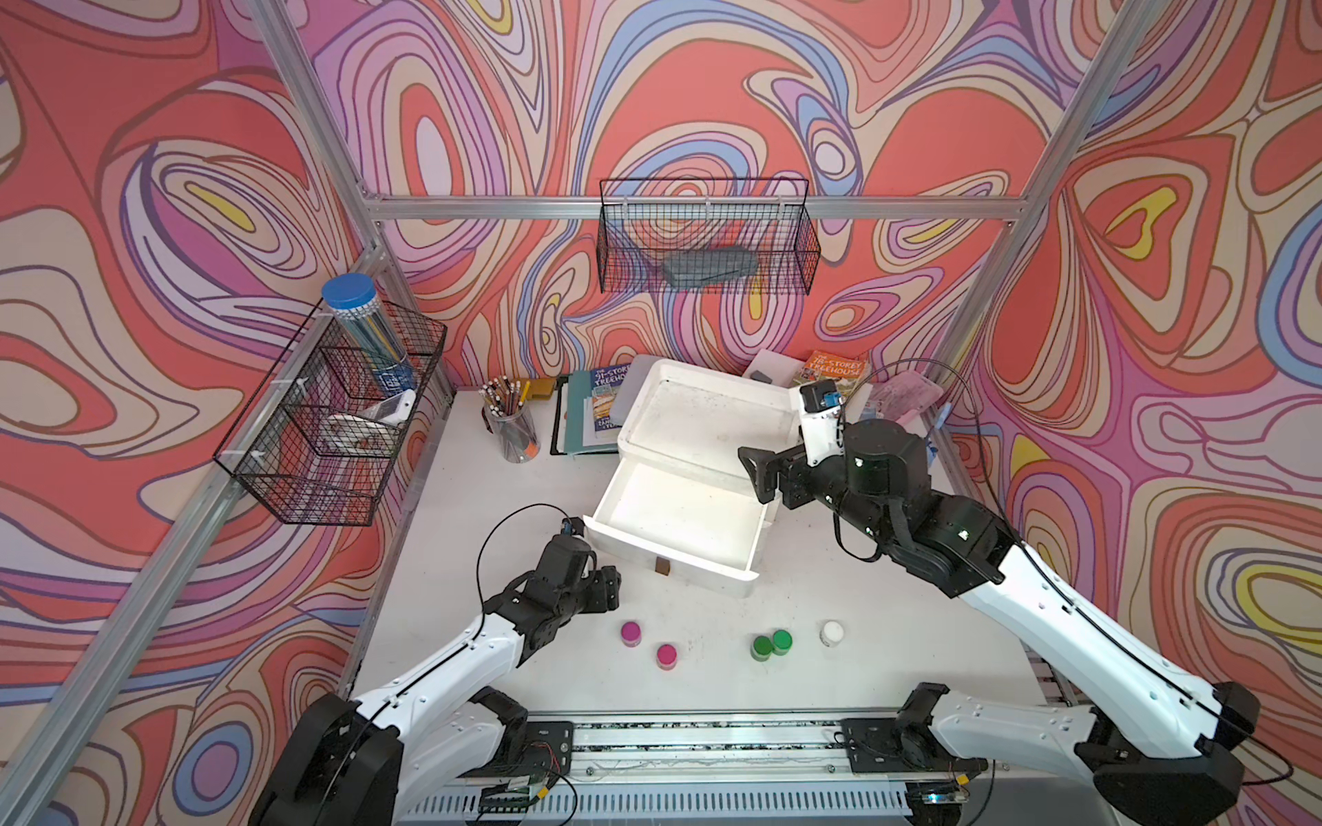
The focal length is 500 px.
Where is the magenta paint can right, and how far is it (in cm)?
(666, 656), 80.9 cm
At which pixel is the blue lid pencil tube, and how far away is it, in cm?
(352, 297), 70.2 cm
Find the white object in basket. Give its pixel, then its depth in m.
(387, 411), 0.741 m
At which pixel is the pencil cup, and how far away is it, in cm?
(504, 398), 100.3 cm
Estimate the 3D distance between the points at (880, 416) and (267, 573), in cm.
114.6
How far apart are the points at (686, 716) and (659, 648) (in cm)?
10.8
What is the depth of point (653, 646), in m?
0.84
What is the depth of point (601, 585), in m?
0.77
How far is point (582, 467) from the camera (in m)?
1.08
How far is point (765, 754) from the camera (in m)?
0.75
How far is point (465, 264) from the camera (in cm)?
101.0
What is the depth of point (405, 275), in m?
1.02
